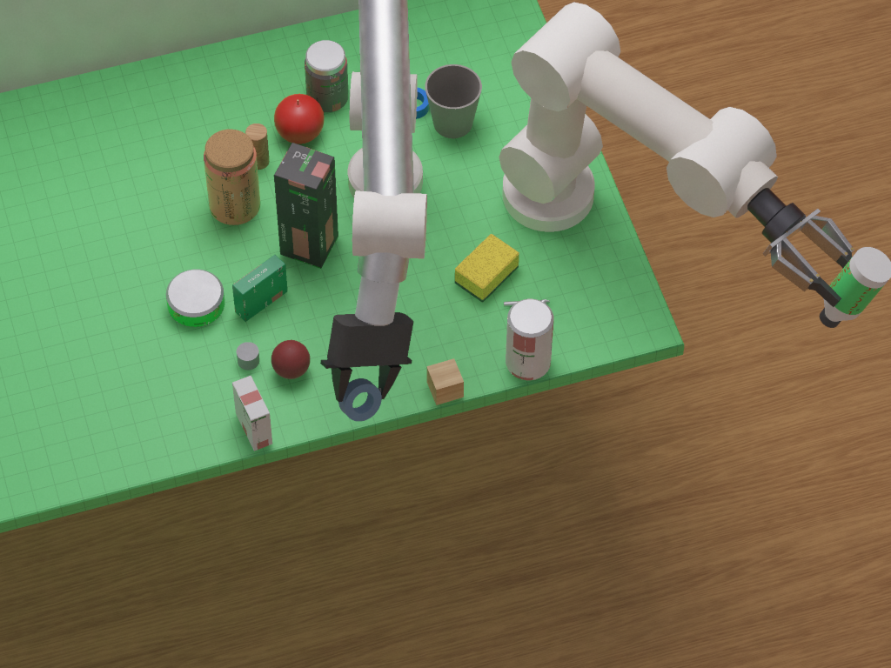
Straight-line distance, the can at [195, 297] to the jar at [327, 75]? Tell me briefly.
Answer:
Estimated: 0.42 m.
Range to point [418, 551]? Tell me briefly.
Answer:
Somewhere near 4.47 m.
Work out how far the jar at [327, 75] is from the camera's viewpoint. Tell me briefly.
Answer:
Close to 4.07 m.
